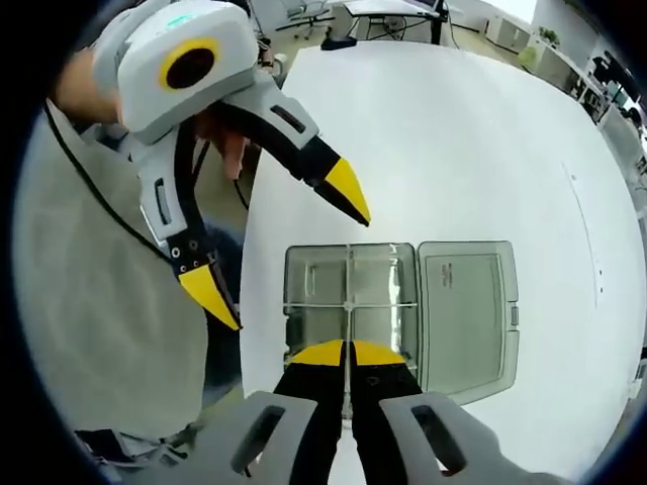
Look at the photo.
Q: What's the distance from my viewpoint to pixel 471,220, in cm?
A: around 22.0 cm
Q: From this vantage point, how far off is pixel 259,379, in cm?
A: around 20.3 cm
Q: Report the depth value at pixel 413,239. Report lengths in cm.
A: around 22.5 cm
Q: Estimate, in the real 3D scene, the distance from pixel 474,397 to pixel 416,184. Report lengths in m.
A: around 0.253 m
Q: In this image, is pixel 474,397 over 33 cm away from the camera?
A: nope
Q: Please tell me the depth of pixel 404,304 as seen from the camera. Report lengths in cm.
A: around 20.2 cm
